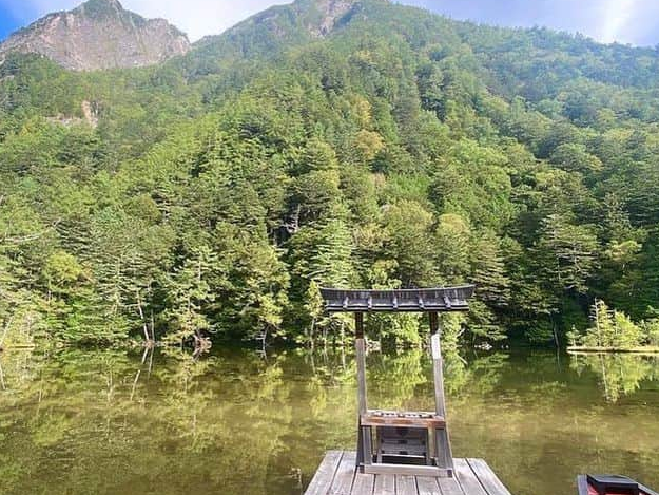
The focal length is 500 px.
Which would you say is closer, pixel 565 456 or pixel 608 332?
pixel 565 456

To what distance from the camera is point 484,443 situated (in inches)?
392

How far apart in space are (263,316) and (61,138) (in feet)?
145

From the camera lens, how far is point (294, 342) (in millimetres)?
31211

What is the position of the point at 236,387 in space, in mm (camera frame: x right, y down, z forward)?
(-3214, 4662, 16749)

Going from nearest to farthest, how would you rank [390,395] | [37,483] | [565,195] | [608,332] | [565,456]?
[37,483]
[565,456]
[390,395]
[608,332]
[565,195]

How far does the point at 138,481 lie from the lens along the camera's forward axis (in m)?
7.46

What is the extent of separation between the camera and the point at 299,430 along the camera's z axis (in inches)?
430

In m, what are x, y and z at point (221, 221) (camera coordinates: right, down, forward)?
(-7.93, -1.96, 35.38)

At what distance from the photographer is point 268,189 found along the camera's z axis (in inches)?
1625

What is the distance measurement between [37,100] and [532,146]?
63401 mm

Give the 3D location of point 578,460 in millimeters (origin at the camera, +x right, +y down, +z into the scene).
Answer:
(3948, 3439, 8984)

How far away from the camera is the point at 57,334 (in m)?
30.9

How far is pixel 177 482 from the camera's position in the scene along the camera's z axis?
7.48m

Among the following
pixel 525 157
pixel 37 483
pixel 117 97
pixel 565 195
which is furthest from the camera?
pixel 117 97

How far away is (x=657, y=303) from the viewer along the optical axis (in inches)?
1236

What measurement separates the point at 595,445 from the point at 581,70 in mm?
81564

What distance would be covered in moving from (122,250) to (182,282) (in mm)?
5949

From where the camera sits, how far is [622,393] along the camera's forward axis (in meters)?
16.0

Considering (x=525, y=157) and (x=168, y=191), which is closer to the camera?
(x=168, y=191)

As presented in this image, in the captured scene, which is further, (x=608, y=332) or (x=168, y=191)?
(x=168, y=191)

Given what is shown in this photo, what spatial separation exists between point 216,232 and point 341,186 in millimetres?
14085

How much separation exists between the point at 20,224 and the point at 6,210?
20.1 feet
